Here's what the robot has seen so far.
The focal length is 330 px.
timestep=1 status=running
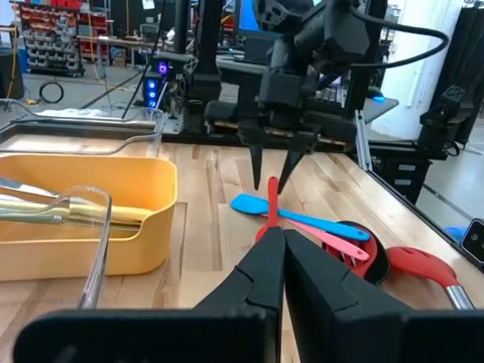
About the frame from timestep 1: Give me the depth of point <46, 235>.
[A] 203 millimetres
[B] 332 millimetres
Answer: B
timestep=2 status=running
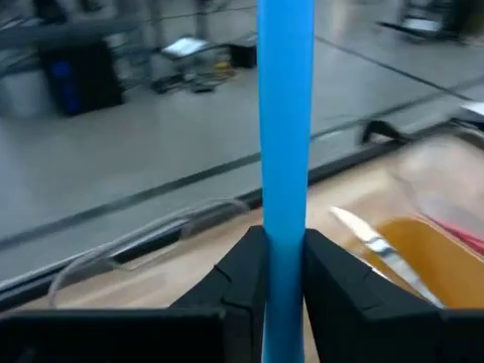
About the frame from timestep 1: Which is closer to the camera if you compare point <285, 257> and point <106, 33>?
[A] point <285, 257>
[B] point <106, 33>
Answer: A
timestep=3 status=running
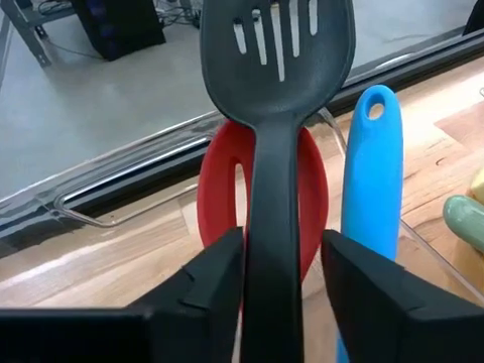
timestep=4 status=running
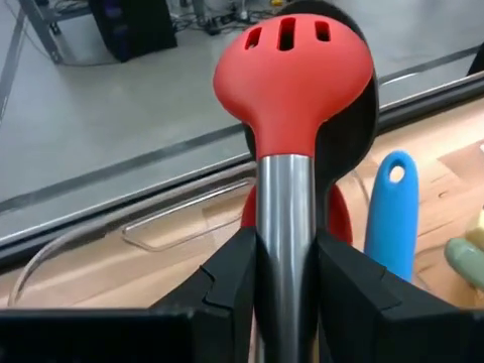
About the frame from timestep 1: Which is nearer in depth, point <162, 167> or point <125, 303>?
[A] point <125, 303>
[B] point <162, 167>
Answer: A
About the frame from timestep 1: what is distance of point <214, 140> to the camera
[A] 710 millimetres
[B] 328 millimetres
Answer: A
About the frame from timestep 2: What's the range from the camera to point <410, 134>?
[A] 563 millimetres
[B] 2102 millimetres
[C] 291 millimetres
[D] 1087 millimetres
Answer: A
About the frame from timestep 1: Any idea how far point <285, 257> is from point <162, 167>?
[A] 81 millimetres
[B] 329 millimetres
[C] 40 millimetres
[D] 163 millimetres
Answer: B
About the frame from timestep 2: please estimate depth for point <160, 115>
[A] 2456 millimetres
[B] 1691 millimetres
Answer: A
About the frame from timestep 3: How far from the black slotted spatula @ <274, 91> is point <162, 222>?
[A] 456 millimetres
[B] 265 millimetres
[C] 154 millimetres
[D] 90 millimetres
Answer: C
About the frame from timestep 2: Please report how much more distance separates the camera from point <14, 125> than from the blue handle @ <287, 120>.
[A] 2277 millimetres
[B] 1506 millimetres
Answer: A
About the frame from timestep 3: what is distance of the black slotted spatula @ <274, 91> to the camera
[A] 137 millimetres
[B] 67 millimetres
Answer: A
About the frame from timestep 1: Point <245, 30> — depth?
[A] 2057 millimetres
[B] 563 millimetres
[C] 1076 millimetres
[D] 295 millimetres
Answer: C
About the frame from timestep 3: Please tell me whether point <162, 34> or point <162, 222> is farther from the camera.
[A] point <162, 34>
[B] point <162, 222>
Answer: A
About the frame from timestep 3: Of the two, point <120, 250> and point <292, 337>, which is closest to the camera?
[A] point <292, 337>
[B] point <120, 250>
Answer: A
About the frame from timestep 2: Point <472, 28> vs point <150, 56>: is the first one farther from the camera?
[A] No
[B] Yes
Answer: B
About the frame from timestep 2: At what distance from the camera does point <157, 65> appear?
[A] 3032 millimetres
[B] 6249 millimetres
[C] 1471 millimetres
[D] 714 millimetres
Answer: A
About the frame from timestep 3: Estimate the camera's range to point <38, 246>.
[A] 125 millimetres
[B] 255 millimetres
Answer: B
